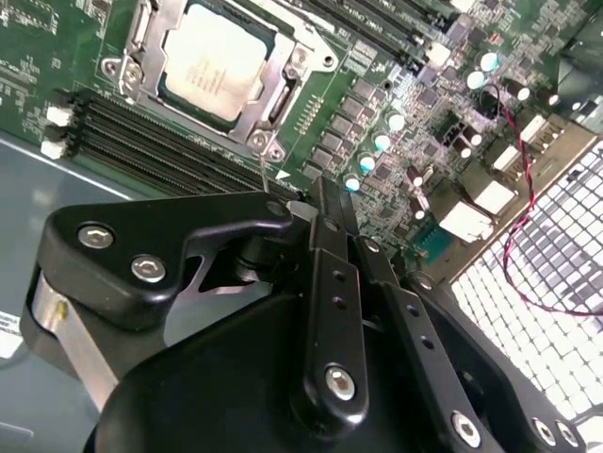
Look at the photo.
1. From the camera, how far is the spot at pixel column 276, row 261? Use metres. Reply in plain English.
Estimated at 0.111 metres.
2. Next, the distance between the spot at pixel column 562, row 290 and the spot at pixel column 53, row 387. Use metres. Reply in plain English.
Roughly 0.193 metres.
3. Find the distance between the spot at pixel column 562, row 290 and the camera. Use metres. Reply in plain English.
Somewhere near 0.147 metres.
4. how far away is the spot at pixel column 523, row 438 from the camera in this shot
Use metres. Reply in plain English.
0.075 metres from the camera.
5. Is it the spot at pixel column 452, row 52 or the spot at pixel column 266, row 226 that's farther from the camera? Reply in plain English.
The spot at pixel column 452, row 52 is further.
6. What distance is the spot at pixel column 322, row 261 from the camera at? Use metres. Reply in plain English.
Estimated at 0.093 metres.
7. Find the distance between the spot at pixel column 452, row 52 and the spot at pixel column 523, row 438. Use metres. Reply in plain English.
Roughly 0.164 metres.
